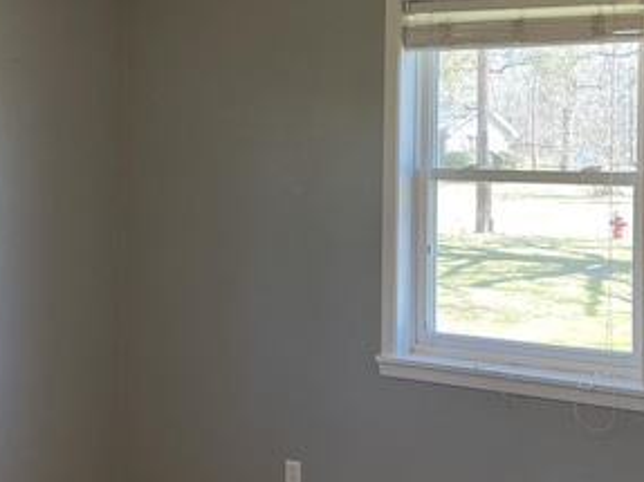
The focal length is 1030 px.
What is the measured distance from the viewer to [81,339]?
430 cm

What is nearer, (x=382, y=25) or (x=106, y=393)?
(x=382, y=25)

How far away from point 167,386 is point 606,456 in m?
1.82

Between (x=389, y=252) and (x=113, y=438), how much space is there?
1.52 metres

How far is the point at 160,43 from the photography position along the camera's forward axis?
4.23 metres

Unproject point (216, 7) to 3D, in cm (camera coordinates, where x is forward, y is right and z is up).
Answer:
(408, -42, 93)

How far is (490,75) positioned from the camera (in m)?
3.62

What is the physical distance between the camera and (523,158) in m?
3.58

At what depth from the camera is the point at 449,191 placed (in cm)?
377

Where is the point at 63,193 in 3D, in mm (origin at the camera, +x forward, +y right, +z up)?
(4156, -1010, 192)

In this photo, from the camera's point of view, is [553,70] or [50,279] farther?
[50,279]

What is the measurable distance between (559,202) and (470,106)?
0.48 meters

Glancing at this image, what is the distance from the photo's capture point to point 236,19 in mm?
4032

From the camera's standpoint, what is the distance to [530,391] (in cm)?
354

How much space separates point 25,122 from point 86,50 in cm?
42

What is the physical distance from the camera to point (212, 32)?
13.4ft

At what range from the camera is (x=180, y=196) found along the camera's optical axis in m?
4.24

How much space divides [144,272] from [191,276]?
0.79 ft

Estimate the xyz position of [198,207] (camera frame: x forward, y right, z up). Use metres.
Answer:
(4.20, -0.49, 0.14)

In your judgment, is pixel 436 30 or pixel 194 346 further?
pixel 194 346

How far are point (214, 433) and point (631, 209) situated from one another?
6.20 ft
